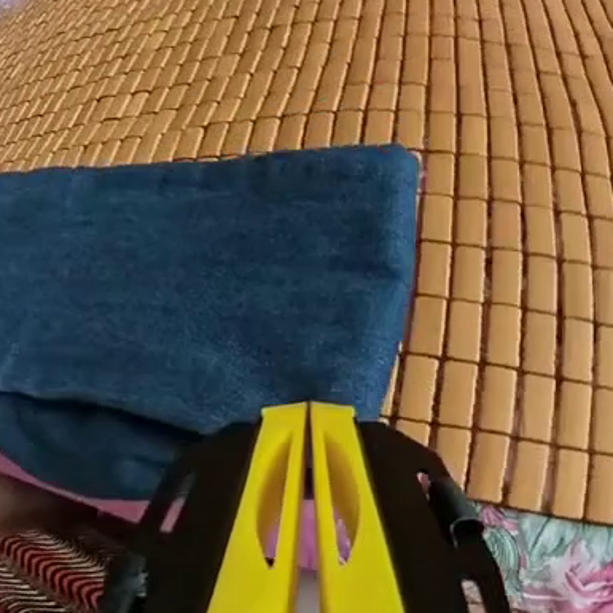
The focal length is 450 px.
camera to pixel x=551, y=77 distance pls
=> 37.9 centimeters
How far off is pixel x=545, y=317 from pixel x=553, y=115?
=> 19.9 centimeters
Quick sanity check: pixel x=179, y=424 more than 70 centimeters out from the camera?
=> no
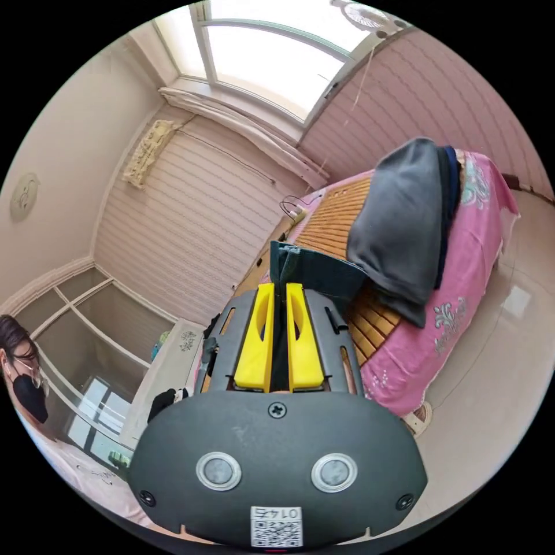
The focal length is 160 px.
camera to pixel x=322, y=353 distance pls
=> 6.7 centimeters
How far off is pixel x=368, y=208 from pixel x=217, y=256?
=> 211.7 centimeters
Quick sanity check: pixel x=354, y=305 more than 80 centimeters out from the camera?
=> no
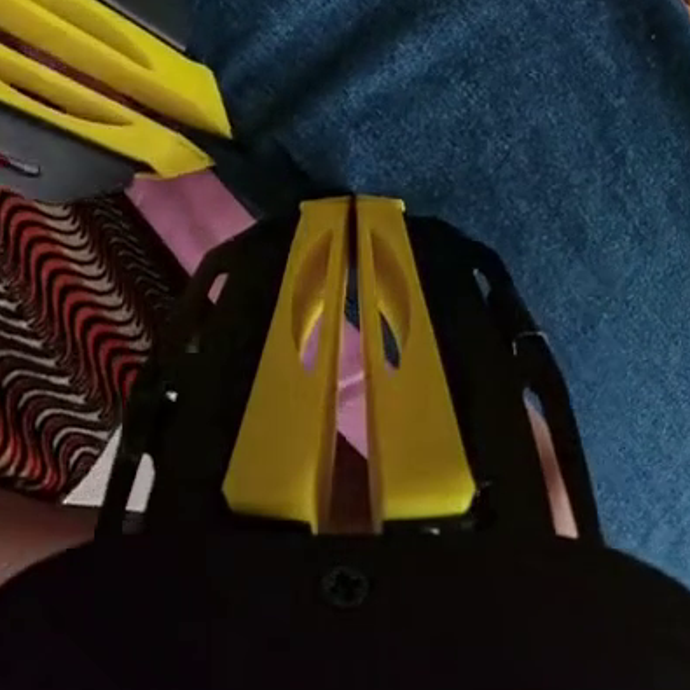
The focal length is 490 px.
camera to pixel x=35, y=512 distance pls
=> 24.8 centimeters
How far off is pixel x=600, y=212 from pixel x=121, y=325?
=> 35.6 centimeters
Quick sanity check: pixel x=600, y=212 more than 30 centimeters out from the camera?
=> no
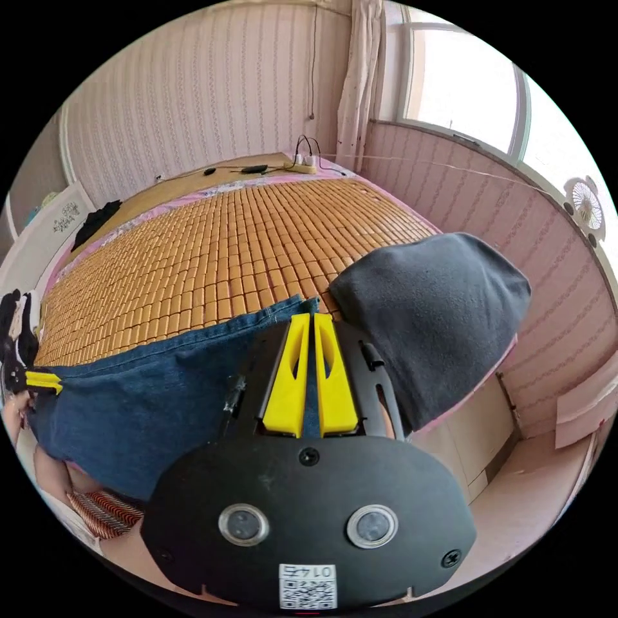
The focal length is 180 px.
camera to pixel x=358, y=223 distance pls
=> 47.0 centimeters
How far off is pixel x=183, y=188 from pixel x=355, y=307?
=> 123.6 centimeters
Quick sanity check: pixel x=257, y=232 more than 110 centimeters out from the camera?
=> no
